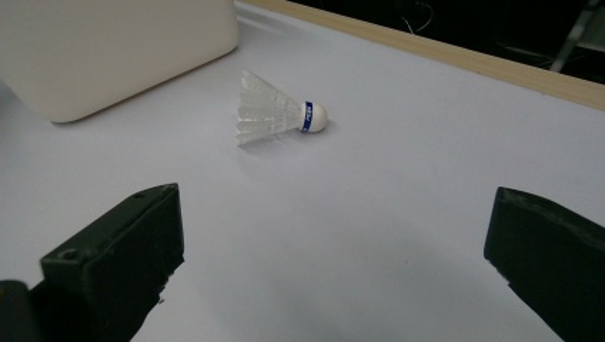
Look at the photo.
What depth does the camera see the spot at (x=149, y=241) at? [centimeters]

7.2 centimeters.

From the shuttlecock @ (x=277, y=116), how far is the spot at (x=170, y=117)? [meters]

0.125 meters.

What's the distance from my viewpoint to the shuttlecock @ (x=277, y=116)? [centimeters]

26.0 centimeters.

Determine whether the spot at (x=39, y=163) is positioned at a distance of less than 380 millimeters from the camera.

Yes.

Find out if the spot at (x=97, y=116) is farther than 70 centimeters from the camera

No.

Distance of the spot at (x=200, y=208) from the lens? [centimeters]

22.8 centimeters.

